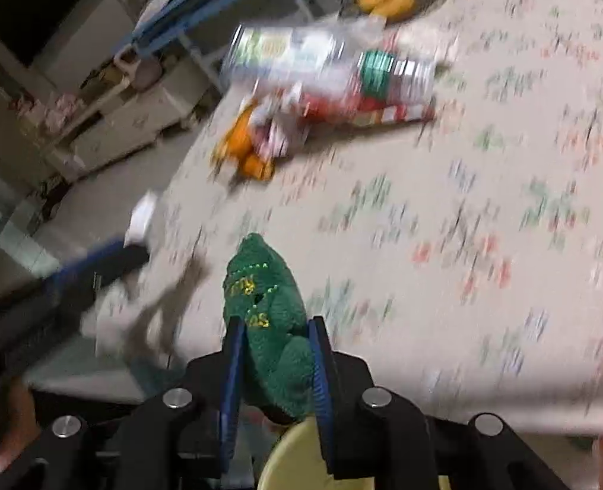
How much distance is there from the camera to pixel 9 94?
2.24m

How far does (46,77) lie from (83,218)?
4.126 feet

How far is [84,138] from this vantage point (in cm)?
196.3

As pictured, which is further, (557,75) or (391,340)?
(557,75)

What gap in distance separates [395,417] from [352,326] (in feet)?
0.33

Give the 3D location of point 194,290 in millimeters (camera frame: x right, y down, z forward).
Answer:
(-75, 32, 249)

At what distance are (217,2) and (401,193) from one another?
1133 mm

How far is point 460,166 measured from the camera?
0.659 feet

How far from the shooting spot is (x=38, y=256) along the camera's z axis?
83.75 inches

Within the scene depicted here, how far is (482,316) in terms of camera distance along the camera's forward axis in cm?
14.3

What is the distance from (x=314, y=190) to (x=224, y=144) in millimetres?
89

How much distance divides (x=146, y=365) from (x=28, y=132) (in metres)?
3.22

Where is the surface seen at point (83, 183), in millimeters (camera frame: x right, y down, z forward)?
(-1647, -468, 2390)

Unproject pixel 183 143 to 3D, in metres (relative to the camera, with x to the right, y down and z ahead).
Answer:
(-0.567, -0.493, 1.660)

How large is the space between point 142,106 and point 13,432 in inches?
70.05

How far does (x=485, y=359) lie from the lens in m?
0.13

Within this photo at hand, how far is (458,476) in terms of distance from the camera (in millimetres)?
65

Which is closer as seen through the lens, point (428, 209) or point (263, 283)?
point (263, 283)

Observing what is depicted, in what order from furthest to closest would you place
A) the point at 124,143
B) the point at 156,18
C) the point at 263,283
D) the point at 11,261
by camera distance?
1. the point at 11,261
2. the point at 124,143
3. the point at 156,18
4. the point at 263,283

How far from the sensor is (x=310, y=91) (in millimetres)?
237

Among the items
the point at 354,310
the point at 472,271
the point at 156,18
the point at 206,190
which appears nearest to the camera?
the point at 472,271

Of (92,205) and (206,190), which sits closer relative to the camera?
(206,190)

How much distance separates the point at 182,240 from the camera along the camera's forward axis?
0.30m
